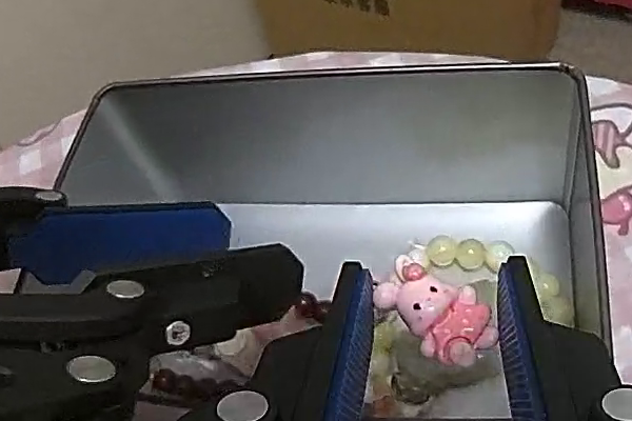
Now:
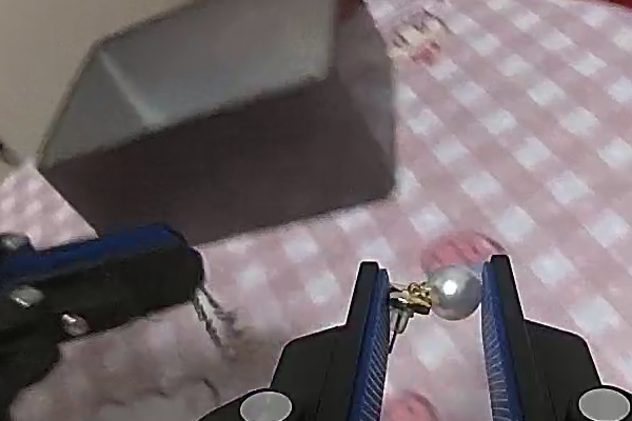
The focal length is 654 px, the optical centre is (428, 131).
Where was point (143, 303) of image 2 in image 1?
moved
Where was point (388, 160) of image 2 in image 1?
out of view
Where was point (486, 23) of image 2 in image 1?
out of view
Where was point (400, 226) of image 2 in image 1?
out of view
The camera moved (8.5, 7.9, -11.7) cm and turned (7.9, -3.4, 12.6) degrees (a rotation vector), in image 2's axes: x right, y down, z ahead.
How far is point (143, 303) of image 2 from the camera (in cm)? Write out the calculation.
Match in image 1: it moved, so can't triangulate
Estimated depth ≈ 14.8 cm
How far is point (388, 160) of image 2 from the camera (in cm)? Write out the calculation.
Match in image 1: out of view, so can't triangulate
Estimated depth ≈ 25.9 cm
